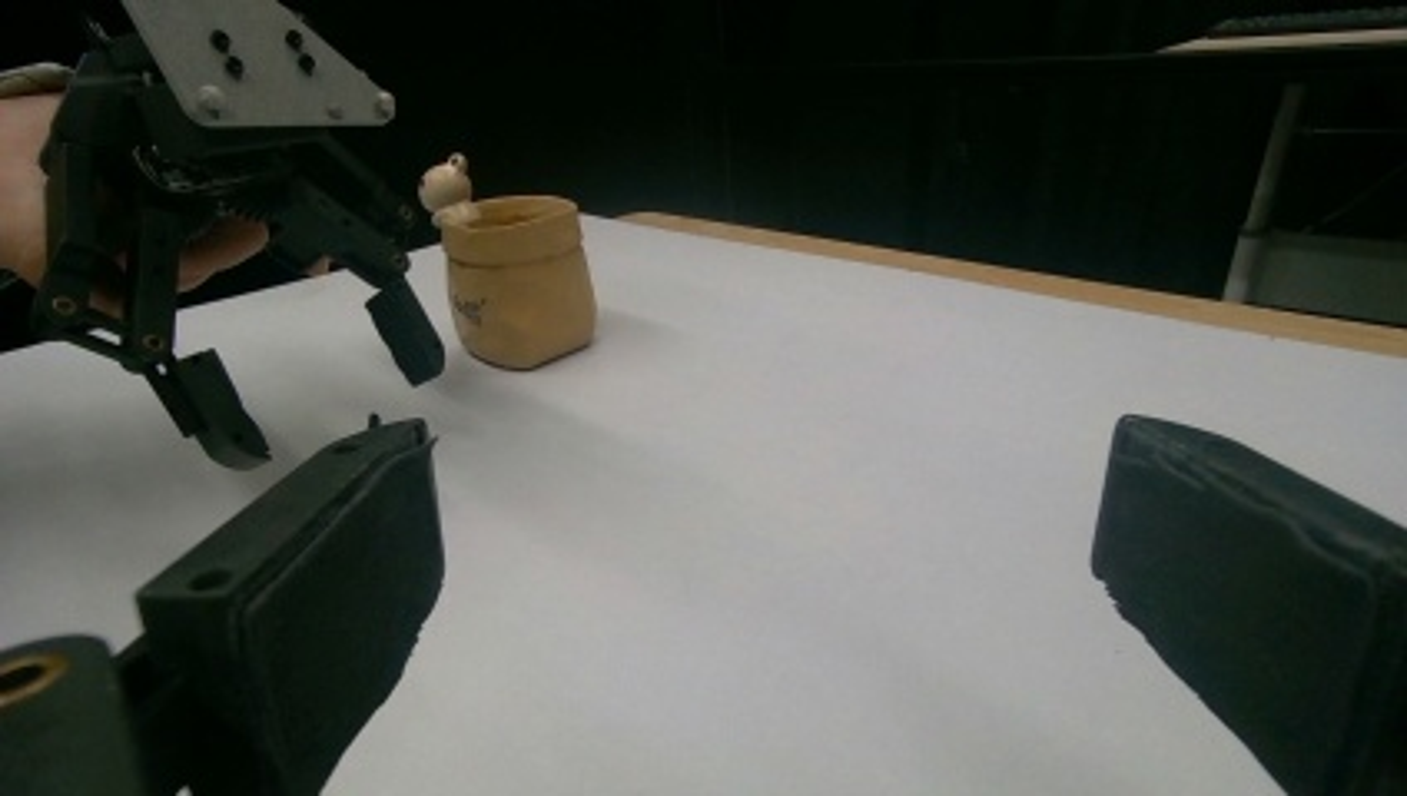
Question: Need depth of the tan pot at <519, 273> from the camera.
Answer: 36 cm

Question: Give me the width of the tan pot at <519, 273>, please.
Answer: 7 cm

